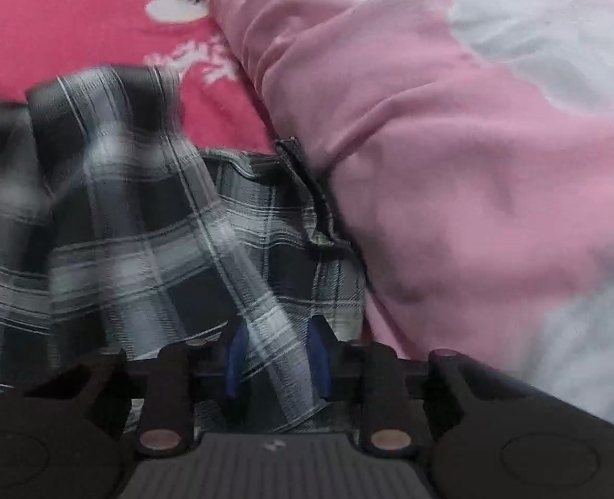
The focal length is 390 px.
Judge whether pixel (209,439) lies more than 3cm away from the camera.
yes
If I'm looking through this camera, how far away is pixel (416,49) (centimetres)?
13cm
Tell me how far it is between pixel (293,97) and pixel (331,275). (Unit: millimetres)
90mm
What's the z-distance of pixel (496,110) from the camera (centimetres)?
11cm
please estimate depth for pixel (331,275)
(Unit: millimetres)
167mm
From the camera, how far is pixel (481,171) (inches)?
4in
